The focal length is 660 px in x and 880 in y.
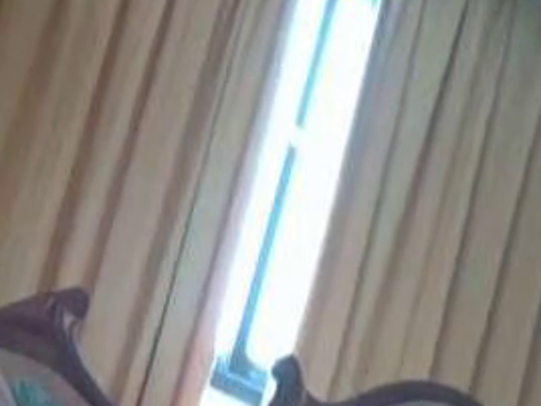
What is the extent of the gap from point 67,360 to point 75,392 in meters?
0.064

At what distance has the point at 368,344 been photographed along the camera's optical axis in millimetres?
2424

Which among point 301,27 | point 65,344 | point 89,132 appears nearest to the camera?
point 65,344

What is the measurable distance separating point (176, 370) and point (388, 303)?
2.756 feet

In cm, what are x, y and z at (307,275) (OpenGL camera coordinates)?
(12.4, -19.7, -238.8)

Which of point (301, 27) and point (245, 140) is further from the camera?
point (301, 27)

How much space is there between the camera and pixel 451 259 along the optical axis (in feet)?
8.521

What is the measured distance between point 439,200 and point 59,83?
56.18 inches

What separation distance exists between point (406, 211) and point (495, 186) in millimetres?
393

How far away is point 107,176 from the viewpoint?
6.892 ft

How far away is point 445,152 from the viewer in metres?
2.659

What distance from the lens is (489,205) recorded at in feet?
8.848

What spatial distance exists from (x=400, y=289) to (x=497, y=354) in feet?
1.461

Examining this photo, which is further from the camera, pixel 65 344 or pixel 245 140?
pixel 245 140

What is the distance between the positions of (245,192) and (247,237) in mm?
142

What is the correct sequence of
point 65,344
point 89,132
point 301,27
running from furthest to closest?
point 301,27
point 89,132
point 65,344

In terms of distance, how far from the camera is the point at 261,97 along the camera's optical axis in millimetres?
2327

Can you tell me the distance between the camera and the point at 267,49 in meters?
2.367

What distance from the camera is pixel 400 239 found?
253.1 cm

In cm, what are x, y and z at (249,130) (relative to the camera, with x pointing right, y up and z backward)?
(-8.2, 18.1, -229.3)

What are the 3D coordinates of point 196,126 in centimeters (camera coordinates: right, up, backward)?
(-25.4, 19.1, -223.9)

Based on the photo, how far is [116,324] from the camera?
201.6 centimetres
